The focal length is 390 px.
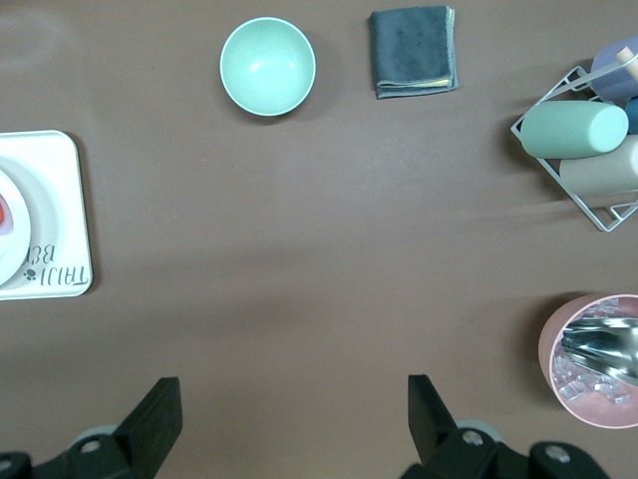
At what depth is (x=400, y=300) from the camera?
2.067ft

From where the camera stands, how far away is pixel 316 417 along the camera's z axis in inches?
25.76

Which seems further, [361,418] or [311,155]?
[361,418]

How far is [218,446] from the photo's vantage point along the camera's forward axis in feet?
2.18

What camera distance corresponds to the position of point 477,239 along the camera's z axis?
0.62m

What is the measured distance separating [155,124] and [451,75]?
466 millimetres

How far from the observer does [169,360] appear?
648 mm

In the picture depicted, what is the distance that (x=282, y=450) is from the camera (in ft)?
2.17

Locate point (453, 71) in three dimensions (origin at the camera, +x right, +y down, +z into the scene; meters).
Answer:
(0.201, -0.259, 0.585)

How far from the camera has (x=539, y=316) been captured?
2.060 feet

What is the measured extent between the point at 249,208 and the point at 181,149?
0.14 meters

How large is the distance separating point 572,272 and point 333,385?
43.2 centimetres

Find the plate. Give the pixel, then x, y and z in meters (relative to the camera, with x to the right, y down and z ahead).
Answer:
[7,262], at (-0.517, 0.036, 0.629)

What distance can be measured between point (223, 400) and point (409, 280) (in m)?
0.37

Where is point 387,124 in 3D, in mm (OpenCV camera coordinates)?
(103, -182, 601)

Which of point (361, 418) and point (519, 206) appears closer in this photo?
point (519, 206)

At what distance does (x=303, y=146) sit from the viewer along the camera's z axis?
0.61m
